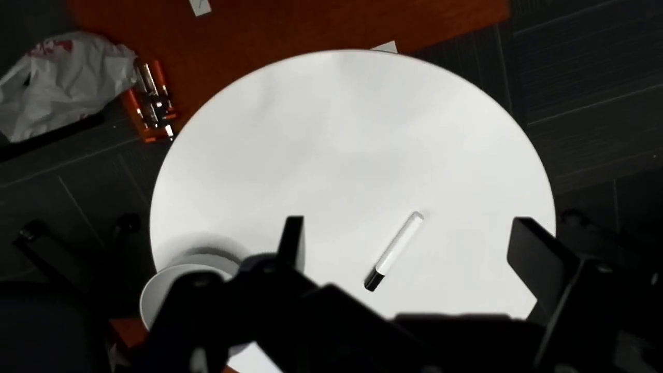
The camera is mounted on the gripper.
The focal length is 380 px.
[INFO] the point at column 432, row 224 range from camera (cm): 55.6
